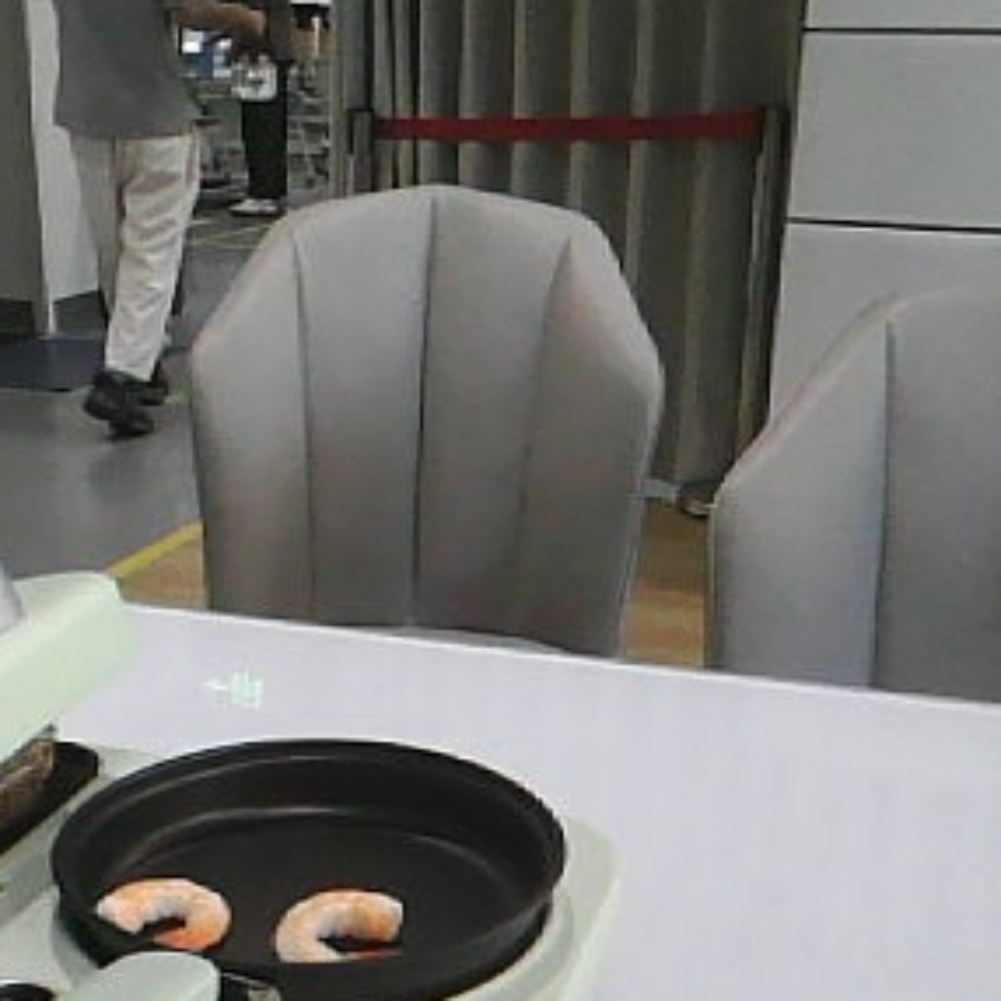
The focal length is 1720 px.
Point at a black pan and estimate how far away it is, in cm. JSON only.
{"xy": [281, 820], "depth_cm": 61.7}
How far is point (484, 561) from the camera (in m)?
1.873
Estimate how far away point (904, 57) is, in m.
3.021
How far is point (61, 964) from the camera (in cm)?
51.8
